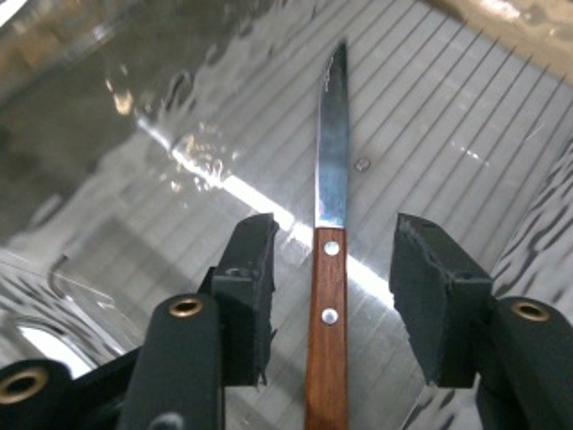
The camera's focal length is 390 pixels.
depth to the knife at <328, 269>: 158mm.
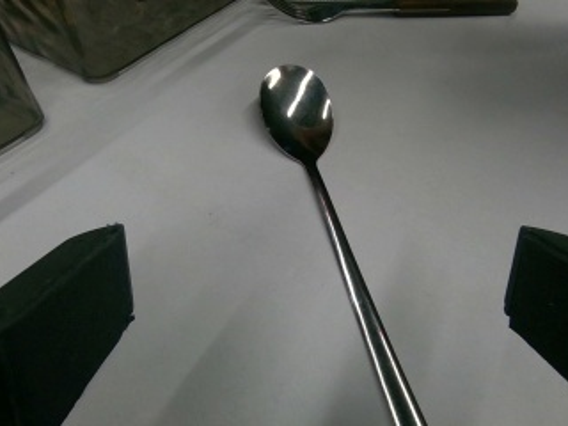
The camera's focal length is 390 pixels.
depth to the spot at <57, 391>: 62mm.
